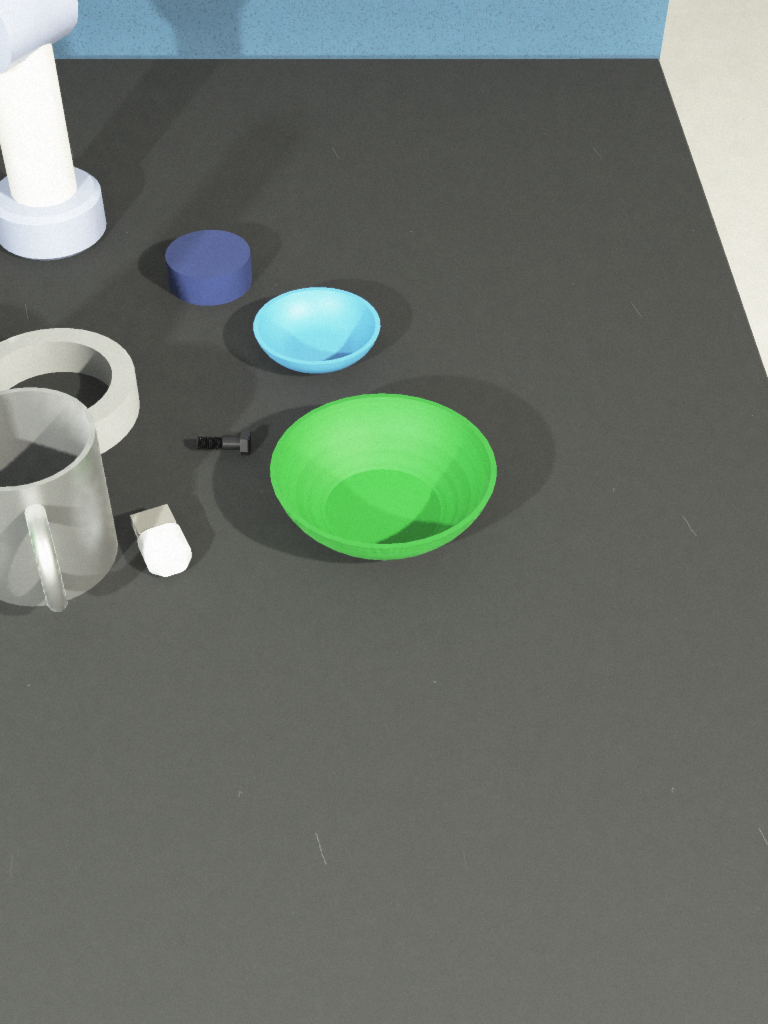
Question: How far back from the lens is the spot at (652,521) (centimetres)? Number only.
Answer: 75.3

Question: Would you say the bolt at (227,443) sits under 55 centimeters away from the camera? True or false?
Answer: false

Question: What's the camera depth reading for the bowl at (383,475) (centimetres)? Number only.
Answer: 77.2

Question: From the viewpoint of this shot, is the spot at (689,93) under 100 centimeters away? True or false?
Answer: false

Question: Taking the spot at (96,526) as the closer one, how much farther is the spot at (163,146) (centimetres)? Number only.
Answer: 34.4

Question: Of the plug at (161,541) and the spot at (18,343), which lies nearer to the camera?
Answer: plug at (161,541)

